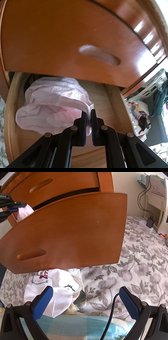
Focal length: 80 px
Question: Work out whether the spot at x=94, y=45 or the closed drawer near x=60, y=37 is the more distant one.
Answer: I think the spot at x=94, y=45.

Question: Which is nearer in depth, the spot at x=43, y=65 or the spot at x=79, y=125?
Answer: The spot at x=79, y=125 is in front.

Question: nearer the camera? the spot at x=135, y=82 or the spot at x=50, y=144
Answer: That's the spot at x=50, y=144.

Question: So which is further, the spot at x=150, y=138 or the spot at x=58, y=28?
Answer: The spot at x=150, y=138 is more distant.

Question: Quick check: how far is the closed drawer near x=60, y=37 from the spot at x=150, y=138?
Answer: Estimated: 128.1 cm.

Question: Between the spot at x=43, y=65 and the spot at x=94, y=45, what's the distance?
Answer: Straight line: 9.8 cm.

